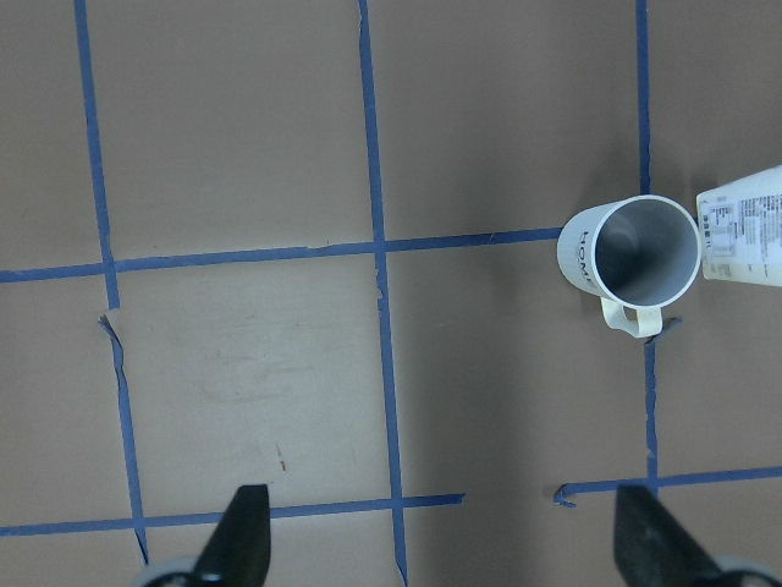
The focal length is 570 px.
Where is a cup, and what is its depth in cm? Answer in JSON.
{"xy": [628, 251], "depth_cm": 50.1}
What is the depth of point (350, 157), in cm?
49.7
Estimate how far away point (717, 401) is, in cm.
52.4
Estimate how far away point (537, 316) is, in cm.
51.4
